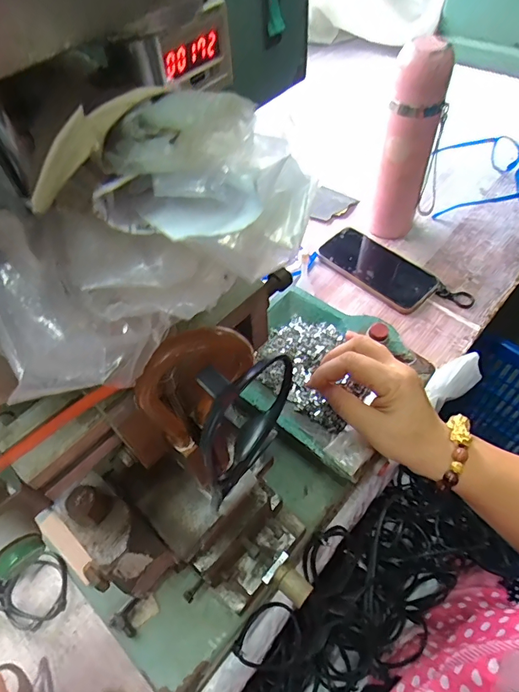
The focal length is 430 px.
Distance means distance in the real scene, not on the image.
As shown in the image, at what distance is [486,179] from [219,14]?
0.701 meters

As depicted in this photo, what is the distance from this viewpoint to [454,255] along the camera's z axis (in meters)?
0.616

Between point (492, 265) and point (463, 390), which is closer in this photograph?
point (463, 390)

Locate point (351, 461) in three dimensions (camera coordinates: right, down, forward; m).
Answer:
(0.079, 0.100, 0.371)

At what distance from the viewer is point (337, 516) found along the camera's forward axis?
0.418 metres

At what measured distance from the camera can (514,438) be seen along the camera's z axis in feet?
3.640

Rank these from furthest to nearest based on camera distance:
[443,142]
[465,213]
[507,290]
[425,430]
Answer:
[443,142], [465,213], [507,290], [425,430]

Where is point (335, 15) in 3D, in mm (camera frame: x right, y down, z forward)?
(249, -1076, 1398)

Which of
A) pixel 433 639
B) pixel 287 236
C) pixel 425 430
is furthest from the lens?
pixel 433 639

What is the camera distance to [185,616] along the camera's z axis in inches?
13.44

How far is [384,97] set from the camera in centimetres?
53.1

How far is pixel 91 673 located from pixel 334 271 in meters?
0.513

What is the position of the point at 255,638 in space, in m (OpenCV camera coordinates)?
(-0.004, 0.250, 0.367)

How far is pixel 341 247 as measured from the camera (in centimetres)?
61.7

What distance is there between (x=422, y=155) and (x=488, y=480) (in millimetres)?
419

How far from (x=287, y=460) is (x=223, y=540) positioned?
12.5cm

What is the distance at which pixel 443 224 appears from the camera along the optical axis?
660 millimetres

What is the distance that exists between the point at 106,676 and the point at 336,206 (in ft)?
2.117

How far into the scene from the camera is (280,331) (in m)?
0.472

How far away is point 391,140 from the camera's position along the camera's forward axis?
0.528m

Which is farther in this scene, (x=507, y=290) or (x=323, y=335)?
(x=507, y=290)

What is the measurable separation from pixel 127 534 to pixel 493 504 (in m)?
0.282

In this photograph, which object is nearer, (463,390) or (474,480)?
(474,480)
